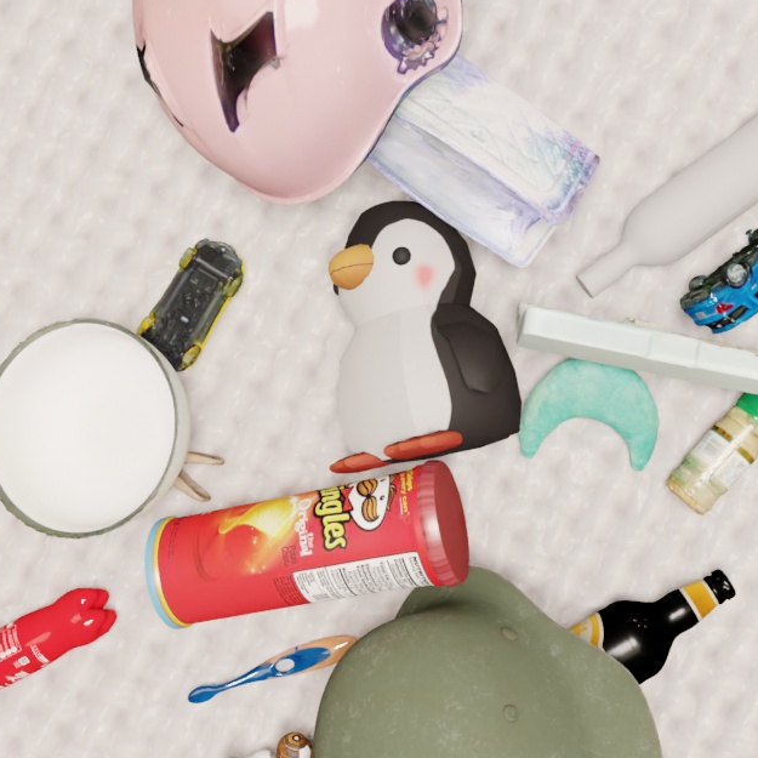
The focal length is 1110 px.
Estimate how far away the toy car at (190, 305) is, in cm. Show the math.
Edges: (228, 245), (161, 353)
Real size across the line of sight ≈ 9.6 cm
Size in the image = √((228 - 161)² + (353 - 245)²) = 127 px
Distance = focal length · real size / size in the image = 1110 · 9.6 / 127 = 83.9 cm
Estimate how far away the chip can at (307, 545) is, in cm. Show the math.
Edges: (145, 568), (464, 521)
Real size across the line of sight ≈ 22.7 cm
Size in the image = √((464 - 145)² + (568 - 521)²) = 322 px
Distance = focal length · real size / size in the image = 1110 · 22.7 / 322 = 78.3 cm
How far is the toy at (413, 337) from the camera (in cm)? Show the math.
Edges: (416, 203), (416, 460)
Real size across the line of sight ≈ 18.5 cm
Size in the image = 460 - 203 = 257 px
Distance = focal length · real size / size in the image = 1110 · 18.5 / 257 = 79.9 cm
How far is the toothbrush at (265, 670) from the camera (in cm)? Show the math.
Edges: (190, 691), (353, 644)
Real size across the line of sight ≈ 12.8 cm
Size in the image = √((353 - 190)² + (691 - 644)²) = 170 px
Distance = focal length · real size / size in the image = 1110 · 12.8 / 170 = 83.6 cm
